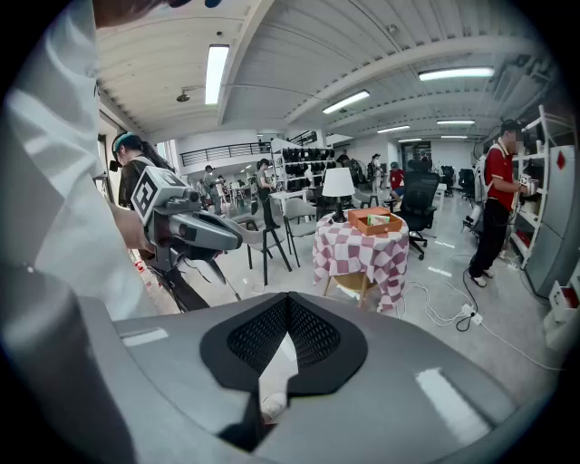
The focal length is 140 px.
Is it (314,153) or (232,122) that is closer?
(232,122)

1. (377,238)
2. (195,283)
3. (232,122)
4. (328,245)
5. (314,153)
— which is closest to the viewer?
(377,238)

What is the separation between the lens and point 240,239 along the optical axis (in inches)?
7.15

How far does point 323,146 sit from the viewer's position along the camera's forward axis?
447.1 cm

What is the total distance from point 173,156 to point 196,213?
27.308 ft

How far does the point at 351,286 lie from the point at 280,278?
2.882ft

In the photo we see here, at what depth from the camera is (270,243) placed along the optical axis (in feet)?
4.577

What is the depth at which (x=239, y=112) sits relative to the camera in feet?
8.597

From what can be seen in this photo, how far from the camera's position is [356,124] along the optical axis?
13.713 ft

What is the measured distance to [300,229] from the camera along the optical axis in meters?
1.645

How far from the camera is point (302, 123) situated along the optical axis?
151.68 inches

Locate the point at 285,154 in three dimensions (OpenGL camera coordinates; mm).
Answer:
(-160, 1863, -3274)

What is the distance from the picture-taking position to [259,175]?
7.609ft

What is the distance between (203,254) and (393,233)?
2.764 feet

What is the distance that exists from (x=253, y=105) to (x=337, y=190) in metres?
3.256

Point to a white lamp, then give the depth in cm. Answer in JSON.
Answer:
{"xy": [339, 184], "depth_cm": 80.6}

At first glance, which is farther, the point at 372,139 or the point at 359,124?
the point at 372,139

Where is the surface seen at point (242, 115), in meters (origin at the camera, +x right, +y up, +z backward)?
(-1.227, 2.808, -2.780)
